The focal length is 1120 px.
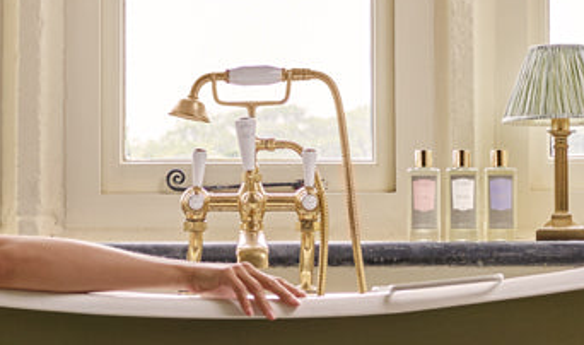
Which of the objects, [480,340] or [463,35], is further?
[463,35]

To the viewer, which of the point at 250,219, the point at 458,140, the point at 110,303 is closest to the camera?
the point at 110,303

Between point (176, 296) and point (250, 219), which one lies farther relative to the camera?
point (250, 219)

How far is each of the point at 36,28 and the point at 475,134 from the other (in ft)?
3.33

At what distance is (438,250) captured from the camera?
7.15ft

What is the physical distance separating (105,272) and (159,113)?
4.02 ft

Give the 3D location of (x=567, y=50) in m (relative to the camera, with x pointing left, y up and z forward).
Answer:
(-0.57, 0.25, 2.33)

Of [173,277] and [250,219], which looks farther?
[250,219]

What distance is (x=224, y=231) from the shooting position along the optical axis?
8.36 ft

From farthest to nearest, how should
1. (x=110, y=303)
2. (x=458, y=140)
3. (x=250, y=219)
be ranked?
(x=458, y=140) → (x=250, y=219) → (x=110, y=303)

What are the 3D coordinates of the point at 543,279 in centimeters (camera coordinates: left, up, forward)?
(-33, -14, 146)

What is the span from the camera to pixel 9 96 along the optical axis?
254cm

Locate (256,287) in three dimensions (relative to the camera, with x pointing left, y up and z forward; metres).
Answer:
(0.04, -0.14, 1.40)

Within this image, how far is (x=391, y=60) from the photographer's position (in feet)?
8.52

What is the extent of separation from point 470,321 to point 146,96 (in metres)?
1.33

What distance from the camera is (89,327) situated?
1.41 m

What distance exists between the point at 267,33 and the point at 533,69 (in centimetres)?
63

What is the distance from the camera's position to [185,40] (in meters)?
2.60

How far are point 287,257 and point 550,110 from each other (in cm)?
64

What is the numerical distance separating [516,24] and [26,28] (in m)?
1.11

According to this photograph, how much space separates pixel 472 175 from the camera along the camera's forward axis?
239cm

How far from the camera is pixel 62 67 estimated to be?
2564mm

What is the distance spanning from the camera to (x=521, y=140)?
2.57 meters
